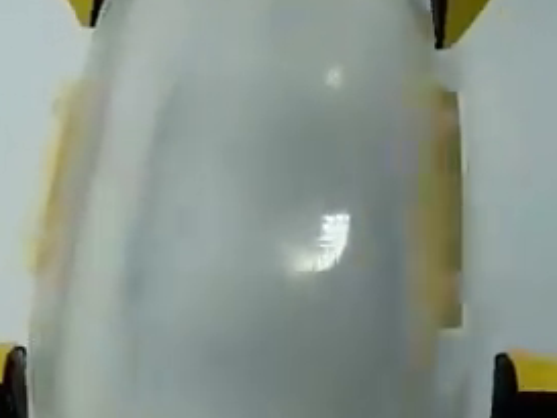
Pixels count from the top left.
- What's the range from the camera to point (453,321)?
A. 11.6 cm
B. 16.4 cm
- B
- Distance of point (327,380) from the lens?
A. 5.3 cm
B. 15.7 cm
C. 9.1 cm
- B
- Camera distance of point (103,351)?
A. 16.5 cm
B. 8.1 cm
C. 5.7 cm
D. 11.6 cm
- A
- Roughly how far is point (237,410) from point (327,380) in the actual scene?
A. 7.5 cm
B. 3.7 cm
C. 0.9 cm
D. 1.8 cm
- B
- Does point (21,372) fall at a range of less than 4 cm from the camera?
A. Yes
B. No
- B
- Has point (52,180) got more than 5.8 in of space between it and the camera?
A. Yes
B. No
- A
